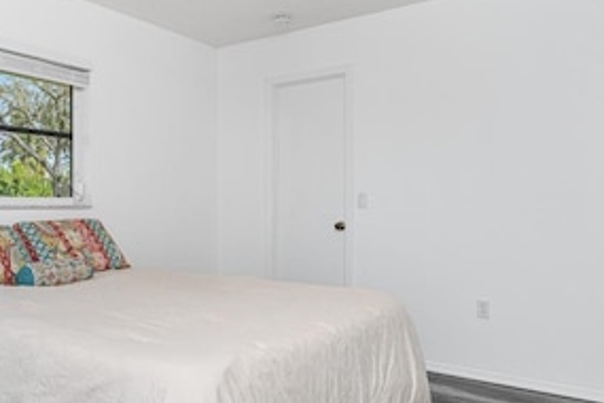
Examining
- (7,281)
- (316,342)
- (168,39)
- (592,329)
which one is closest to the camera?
(316,342)

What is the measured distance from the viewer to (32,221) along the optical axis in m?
3.22

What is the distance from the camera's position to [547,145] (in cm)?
381

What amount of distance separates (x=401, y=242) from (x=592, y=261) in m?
1.09

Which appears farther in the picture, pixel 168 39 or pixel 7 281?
pixel 168 39

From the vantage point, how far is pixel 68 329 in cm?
176

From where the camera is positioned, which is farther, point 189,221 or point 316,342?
point 189,221

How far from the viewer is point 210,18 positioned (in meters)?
4.22

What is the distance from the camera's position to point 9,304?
2.11 m

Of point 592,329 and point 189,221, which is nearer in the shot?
point 592,329

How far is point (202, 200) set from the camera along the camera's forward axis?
480 cm

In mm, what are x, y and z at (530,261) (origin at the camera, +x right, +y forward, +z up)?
(1328, 3842, -376)

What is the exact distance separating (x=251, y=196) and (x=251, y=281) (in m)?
1.96

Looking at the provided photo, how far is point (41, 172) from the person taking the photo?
3507 millimetres

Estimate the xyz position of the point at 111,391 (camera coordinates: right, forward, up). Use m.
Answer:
(-0.51, 1.45, -0.51)

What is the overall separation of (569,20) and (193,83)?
2608 mm

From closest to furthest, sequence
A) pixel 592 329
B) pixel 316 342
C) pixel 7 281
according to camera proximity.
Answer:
pixel 316 342, pixel 7 281, pixel 592 329

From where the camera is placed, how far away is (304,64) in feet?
15.2

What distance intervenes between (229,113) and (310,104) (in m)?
0.75

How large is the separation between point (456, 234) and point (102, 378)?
2.99 m

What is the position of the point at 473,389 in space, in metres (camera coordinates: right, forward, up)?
(0.99, 3.75, -1.15)

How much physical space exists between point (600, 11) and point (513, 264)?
151cm

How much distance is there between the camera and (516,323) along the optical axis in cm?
386
